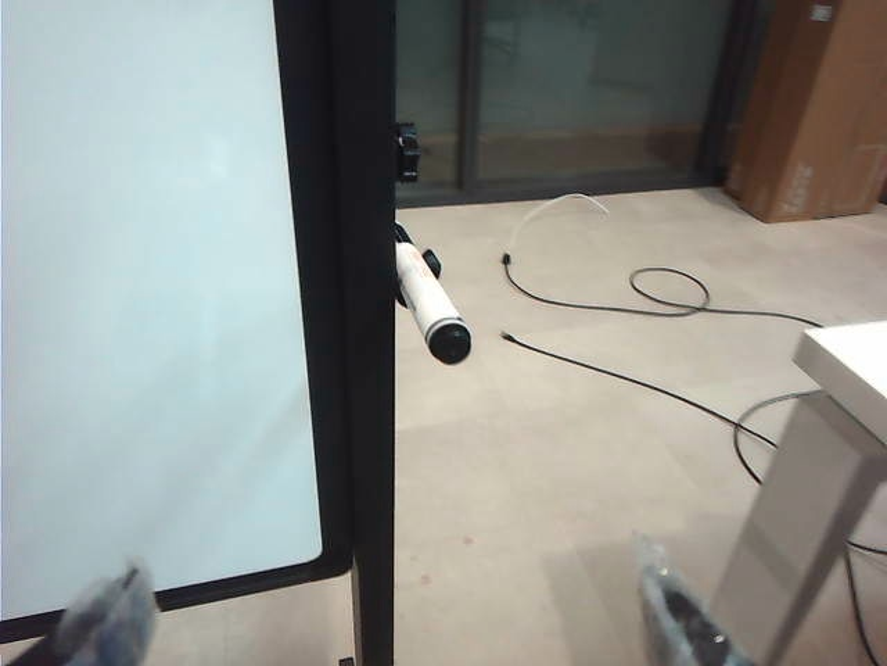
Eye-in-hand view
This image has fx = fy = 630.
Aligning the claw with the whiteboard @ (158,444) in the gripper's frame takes 12.0 centimetres left and 10.2 centimetres down.
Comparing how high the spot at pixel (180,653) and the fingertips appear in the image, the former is lower.
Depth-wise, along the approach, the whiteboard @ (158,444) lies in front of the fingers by 14.1 centimetres.
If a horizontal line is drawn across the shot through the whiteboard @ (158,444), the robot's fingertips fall below it.
